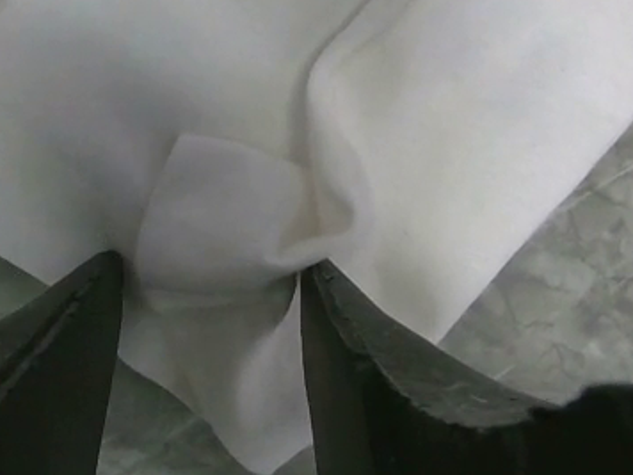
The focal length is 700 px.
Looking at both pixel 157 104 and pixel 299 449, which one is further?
pixel 299 449

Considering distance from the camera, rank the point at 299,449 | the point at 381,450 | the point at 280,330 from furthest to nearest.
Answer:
1. the point at 299,449
2. the point at 280,330
3. the point at 381,450

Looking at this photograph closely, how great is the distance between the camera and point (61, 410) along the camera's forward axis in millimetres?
98

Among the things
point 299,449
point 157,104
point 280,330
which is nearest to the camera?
point 157,104

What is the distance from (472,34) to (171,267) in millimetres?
85

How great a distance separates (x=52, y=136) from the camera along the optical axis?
0.431 ft

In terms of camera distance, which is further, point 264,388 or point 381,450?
point 264,388

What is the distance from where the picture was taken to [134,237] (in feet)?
0.482

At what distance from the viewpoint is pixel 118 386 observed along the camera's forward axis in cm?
16.4

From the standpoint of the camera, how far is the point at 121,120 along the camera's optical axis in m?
0.135

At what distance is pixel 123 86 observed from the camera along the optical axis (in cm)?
13.2

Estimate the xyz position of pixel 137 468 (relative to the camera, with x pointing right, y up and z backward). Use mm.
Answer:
(-45, -58, -176)

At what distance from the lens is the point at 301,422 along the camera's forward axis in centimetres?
18.5

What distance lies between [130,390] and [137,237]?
0.041 m

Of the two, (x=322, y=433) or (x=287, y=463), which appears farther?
(x=287, y=463)

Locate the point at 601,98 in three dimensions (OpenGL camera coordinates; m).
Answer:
(0.070, 0.035, -0.179)

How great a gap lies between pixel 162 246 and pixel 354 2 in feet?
0.215

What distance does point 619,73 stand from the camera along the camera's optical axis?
17.9 centimetres

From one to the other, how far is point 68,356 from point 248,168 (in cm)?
6.3

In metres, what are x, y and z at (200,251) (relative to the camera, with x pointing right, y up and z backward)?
(-0.025, -0.003, -0.150)

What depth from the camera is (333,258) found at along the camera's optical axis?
0.538 feet

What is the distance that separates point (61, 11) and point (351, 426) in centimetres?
9.0

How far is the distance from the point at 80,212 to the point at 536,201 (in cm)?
11.3
